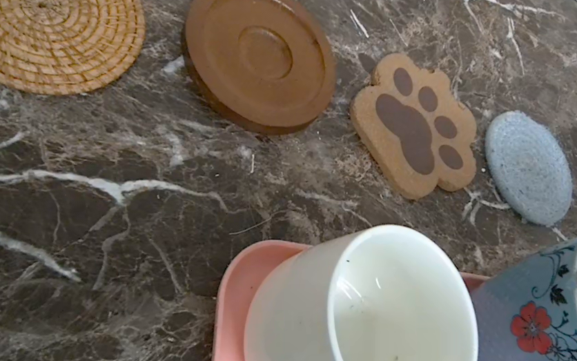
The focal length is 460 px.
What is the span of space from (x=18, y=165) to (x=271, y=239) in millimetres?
136

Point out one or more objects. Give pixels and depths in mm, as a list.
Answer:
- light blue cup (569, 326): 218 mm

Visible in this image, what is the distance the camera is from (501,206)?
38.4 centimetres

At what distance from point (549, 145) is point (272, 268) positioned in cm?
32.0

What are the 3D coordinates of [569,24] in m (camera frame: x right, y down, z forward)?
(0.350, -0.180, 0.557)

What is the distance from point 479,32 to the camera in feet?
1.52

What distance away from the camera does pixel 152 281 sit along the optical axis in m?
0.25

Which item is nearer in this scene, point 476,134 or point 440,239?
point 440,239

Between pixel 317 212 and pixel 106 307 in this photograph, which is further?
pixel 317 212

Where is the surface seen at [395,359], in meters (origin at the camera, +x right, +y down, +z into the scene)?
(0.063, 0.098, 0.264)

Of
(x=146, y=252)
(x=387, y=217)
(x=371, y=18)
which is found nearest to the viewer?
(x=146, y=252)

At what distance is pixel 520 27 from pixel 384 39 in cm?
21.2

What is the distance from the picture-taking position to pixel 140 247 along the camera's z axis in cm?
25.1

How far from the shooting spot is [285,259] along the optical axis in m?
0.27

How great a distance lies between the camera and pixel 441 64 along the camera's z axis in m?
0.42

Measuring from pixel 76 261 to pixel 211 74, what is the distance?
128 millimetres

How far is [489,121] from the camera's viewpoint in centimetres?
41.8

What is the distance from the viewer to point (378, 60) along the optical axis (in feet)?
1.25
